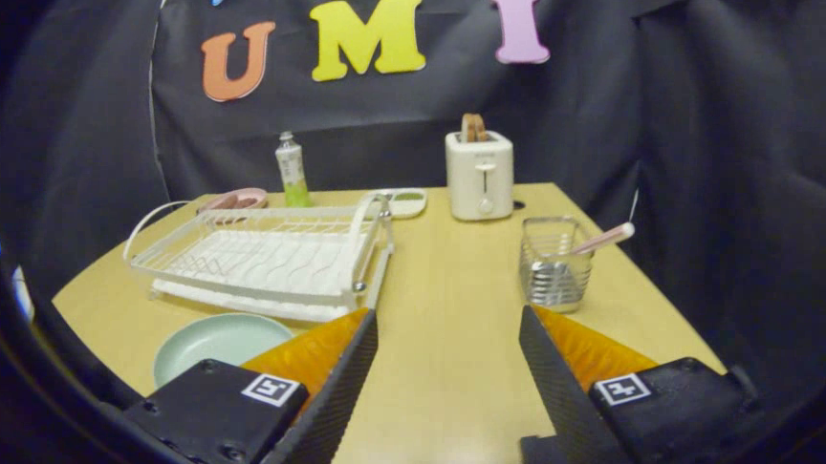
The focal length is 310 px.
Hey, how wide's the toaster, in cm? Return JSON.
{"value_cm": 12.7}
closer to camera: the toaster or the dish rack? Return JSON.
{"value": "dish rack"}
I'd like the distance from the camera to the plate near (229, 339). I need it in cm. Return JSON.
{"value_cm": 23.8}
